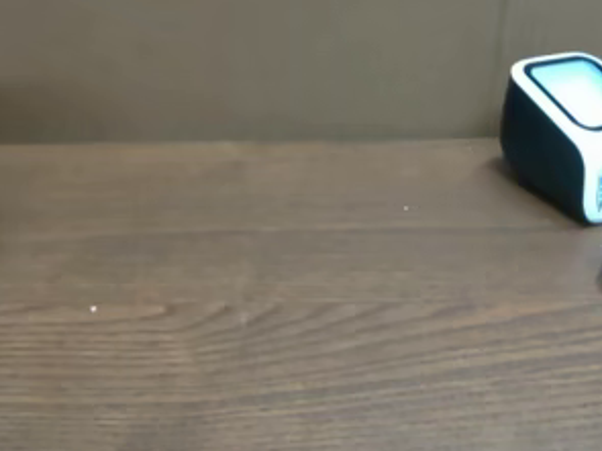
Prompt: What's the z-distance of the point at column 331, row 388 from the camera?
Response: 34.1cm

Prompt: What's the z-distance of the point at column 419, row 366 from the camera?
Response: 35.6cm

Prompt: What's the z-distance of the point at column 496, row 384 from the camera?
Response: 34.3cm

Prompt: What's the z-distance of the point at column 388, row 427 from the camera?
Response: 31.9cm

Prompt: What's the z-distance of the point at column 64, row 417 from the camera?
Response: 32.6cm

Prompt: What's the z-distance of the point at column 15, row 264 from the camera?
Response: 44.5cm

